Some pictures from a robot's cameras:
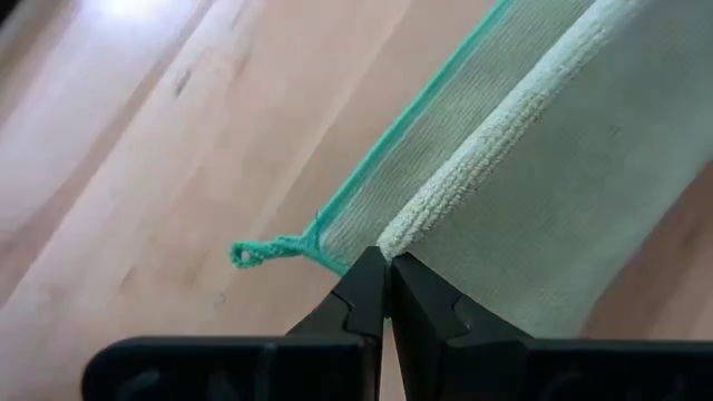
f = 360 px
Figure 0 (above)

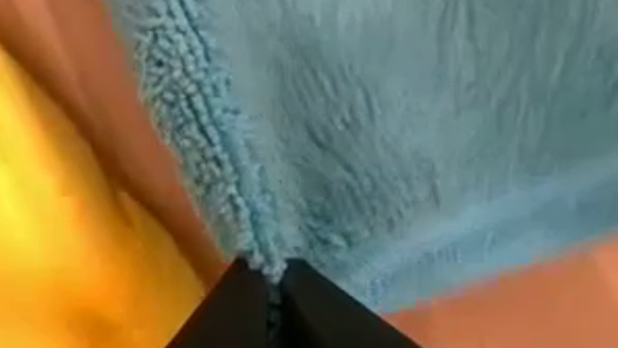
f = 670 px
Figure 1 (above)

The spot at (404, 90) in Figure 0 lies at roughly 161 millimetres from the camera.
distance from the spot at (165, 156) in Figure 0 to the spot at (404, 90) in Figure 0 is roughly 115 millimetres
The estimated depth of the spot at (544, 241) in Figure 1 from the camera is 140 millimetres.
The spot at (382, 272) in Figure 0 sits 86 millimetres from the camera.
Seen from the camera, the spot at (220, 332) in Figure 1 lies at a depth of 77 millimetres.
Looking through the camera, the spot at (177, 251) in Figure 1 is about 163 millimetres away.
